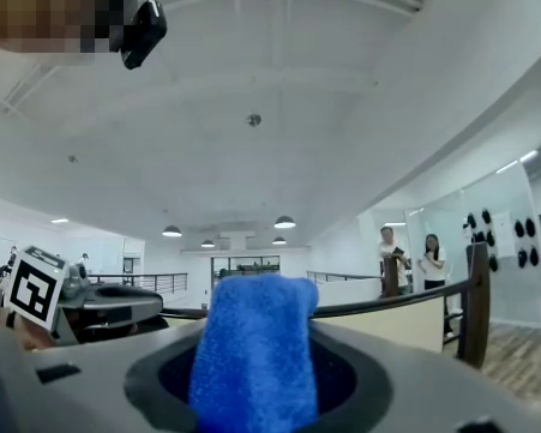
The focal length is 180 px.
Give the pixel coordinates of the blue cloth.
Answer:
(251, 368)

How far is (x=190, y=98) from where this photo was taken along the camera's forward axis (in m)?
2.244

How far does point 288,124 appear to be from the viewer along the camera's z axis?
9.690ft

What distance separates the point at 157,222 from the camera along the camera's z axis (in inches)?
202.05

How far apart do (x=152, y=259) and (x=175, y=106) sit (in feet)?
17.457

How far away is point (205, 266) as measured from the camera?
6957 mm

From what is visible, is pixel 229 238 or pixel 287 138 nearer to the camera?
pixel 287 138

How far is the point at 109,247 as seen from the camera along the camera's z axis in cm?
489.0

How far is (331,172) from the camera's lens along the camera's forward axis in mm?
4012

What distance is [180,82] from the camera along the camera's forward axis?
1980 millimetres

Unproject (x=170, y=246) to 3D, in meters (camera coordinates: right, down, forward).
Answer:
(-3.977, 1.173, 6.566)

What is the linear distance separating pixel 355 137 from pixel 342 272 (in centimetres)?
315.4

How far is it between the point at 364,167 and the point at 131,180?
4905 mm

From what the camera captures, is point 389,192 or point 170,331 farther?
point 389,192

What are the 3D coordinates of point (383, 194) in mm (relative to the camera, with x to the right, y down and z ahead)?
(1628, -325, 2388)

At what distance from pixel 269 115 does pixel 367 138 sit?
157.7 centimetres

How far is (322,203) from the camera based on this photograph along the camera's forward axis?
4.880 metres

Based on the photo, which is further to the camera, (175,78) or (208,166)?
(208,166)
